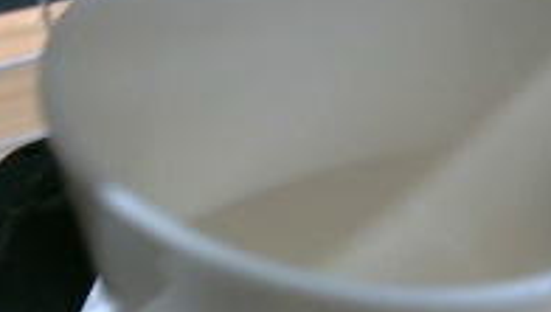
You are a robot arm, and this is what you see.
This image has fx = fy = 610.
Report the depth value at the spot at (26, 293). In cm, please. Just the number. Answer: 7.7
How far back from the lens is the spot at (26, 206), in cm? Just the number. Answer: 7.9
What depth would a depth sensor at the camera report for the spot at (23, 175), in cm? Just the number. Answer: 8.5
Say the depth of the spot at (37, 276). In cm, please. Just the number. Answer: 8.0
